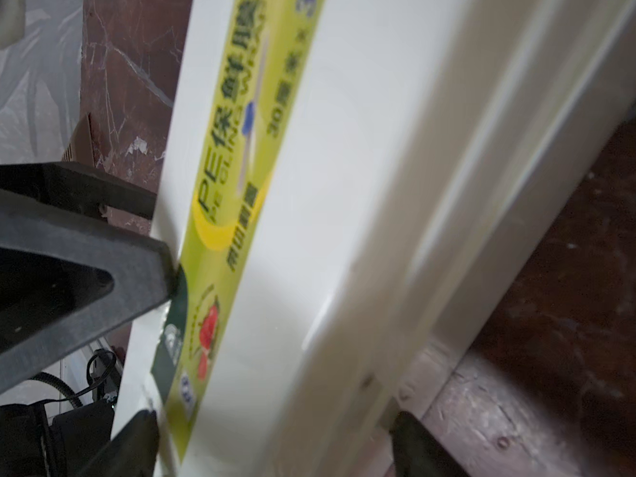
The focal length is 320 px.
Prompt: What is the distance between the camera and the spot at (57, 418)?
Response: Estimated at 29.4 centimetres.

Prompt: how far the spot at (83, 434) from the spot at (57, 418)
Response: Somewhere around 3.2 centimetres.

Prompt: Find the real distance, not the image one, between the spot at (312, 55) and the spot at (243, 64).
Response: About 1.9 centimetres, straight-line.

